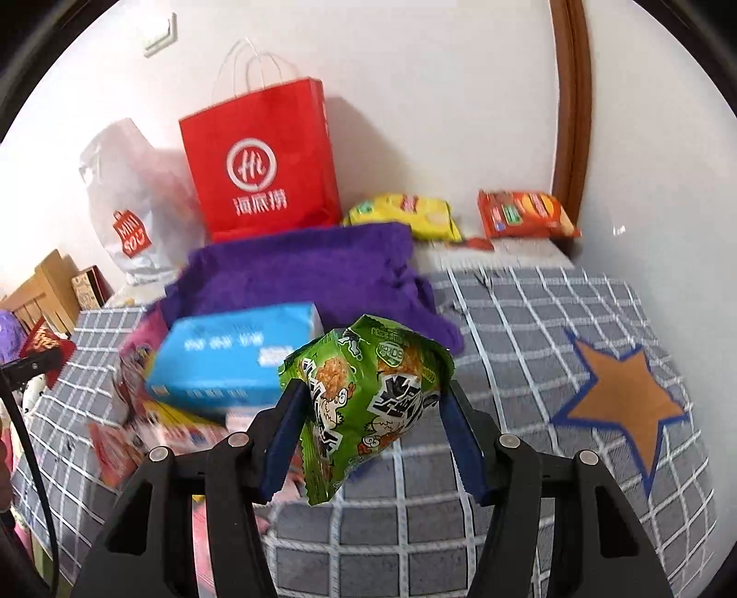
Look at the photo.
| the red paper bag at pixel (x=262, y=161) z-depth (inches) | 14 |
| the blue tissue pack at pixel (x=235, y=354) z-depth (inches) | 8 |
| the green snack packet at pixel (x=363, y=395) z-depth (inches) | 3 |
| the purple towel at pixel (x=303, y=272) z-depth (inches) | 15 |
| the surface at (x=490, y=372) z-depth (inches) | 9 |
| the surface at (x=391, y=191) z-depth (inches) | 20 |
| dist the purple towel at pixel (x=303, y=272) to the red paper bag at pixel (x=262, y=161) (inches) | 7 |
| dist the blue tissue pack at pixel (x=235, y=354) to the surface at (x=449, y=320) (inches) | 8 |
